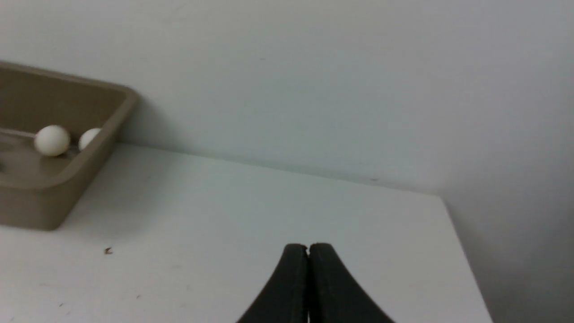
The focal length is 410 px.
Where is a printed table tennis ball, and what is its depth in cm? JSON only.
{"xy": [52, 137], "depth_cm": 56.7}
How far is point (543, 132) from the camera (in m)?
0.627
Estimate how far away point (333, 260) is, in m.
0.105
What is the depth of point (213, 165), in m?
0.710
